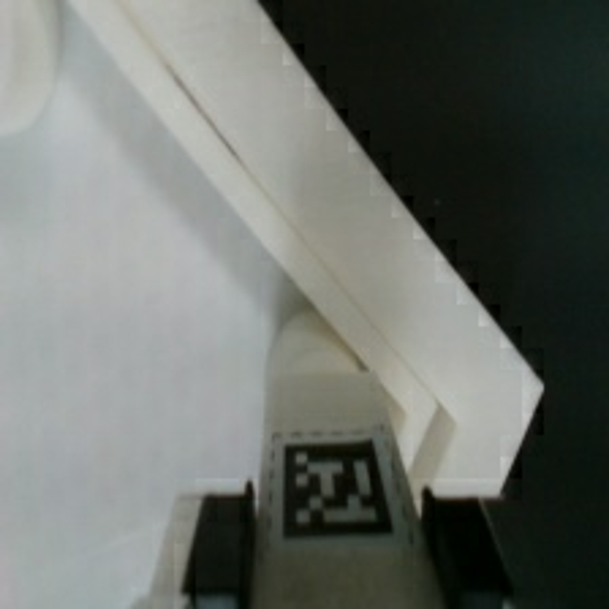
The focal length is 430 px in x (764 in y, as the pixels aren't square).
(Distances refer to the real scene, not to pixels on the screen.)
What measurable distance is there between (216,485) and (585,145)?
0.148m

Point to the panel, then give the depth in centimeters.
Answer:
(123, 324), 14.4 centimeters

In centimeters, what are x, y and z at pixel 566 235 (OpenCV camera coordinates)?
(9.3, -1.3, 15.5)

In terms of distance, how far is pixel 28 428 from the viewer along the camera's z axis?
146 millimetres

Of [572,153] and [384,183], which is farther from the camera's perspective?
[572,153]

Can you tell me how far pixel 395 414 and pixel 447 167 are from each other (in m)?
0.053

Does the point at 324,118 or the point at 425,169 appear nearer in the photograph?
the point at 324,118

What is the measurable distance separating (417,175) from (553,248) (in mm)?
53

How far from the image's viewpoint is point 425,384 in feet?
0.422

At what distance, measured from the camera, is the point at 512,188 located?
0.496 feet

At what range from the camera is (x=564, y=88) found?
14.8 cm

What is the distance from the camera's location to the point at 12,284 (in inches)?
5.46

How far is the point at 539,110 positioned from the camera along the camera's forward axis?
0.148 meters

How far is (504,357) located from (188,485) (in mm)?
108

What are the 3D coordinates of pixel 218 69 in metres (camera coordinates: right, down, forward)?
(-0.023, -0.033, 0.111)

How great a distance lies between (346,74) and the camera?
141mm

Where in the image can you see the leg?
[333, 477]

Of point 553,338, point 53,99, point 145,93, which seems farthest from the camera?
point 553,338

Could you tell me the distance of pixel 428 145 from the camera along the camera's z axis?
0.146 metres
